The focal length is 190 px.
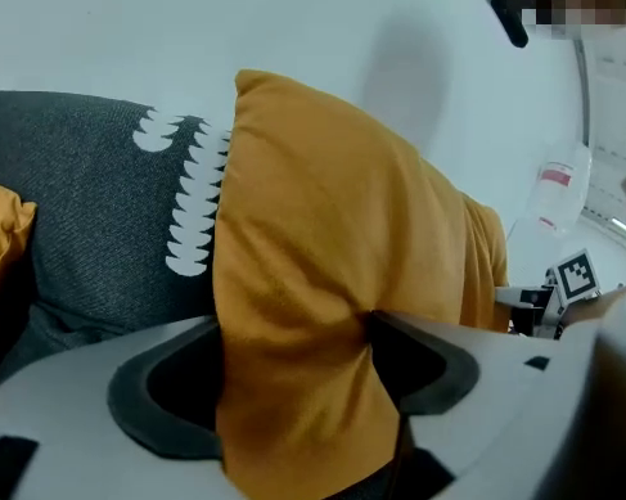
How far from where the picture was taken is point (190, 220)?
0.18 metres

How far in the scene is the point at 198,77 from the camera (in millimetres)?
160

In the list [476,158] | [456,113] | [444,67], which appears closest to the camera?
[444,67]

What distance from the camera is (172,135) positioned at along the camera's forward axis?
15.9 centimetres

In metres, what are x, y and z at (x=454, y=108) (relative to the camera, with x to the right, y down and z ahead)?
(0.312, -0.290, 0.300)

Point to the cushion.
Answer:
[319, 314]

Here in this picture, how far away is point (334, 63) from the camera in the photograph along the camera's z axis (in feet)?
0.66

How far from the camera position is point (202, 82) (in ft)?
0.54

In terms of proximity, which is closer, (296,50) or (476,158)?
(296,50)

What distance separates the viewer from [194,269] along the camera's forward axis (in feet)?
0.63

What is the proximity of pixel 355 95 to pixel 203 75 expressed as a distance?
0.22 m

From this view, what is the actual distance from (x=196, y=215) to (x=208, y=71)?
186 millimetres

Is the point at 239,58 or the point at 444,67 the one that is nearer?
the point at 239,58

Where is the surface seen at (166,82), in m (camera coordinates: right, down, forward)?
(-0.183, -0.202, 0.149)

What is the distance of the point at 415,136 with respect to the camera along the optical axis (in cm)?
30.8

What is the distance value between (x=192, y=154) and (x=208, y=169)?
0.084 ft

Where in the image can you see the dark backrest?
(103, 212)

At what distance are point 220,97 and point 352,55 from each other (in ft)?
0.67

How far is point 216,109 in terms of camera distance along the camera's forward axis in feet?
0.63
